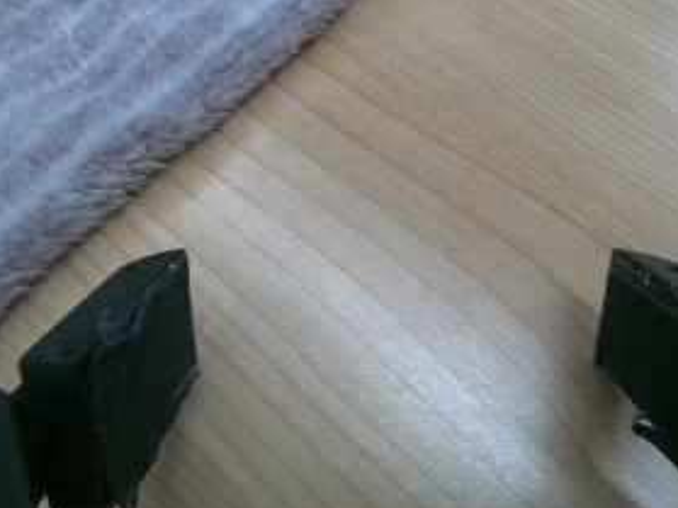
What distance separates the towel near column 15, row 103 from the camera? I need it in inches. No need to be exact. 5 inches.
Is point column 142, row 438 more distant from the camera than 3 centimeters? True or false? True.
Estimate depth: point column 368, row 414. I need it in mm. 103 millimeters.
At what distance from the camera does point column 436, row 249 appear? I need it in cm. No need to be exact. 12 centimeters.
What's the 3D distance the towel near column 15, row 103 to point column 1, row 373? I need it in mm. 71 millimeters.
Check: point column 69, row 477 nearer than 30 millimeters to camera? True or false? False.
